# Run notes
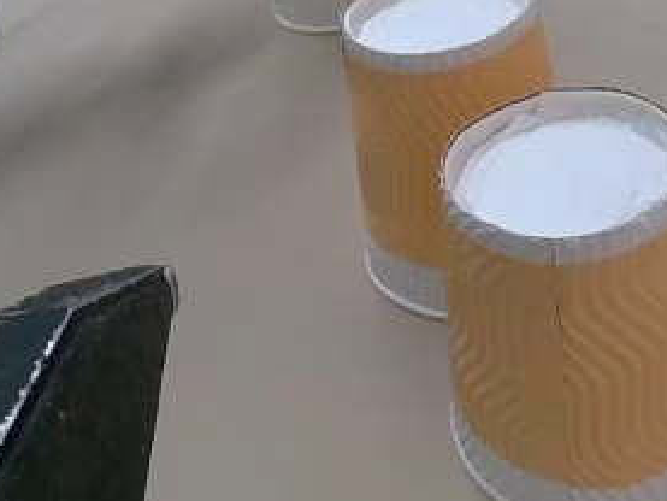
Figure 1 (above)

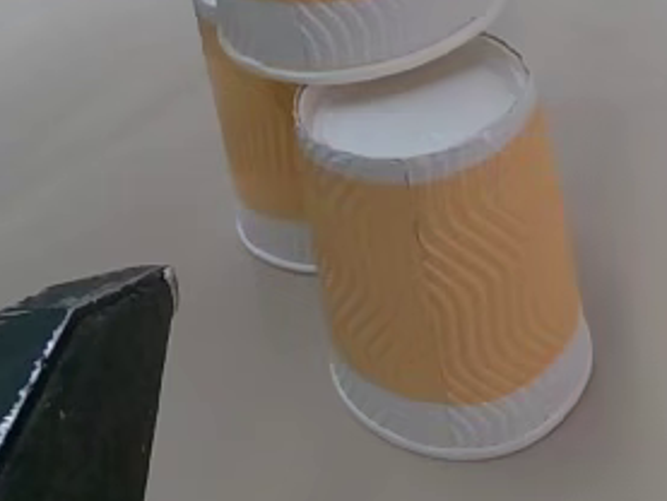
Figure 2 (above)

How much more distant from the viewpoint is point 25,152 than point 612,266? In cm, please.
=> 11
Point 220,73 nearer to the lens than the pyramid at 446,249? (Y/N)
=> N
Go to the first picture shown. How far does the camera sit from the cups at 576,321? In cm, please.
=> 18
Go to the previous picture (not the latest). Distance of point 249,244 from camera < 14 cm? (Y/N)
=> N
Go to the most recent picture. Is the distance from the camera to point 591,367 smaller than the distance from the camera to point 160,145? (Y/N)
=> Y
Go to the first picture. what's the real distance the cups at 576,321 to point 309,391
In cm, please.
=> 11
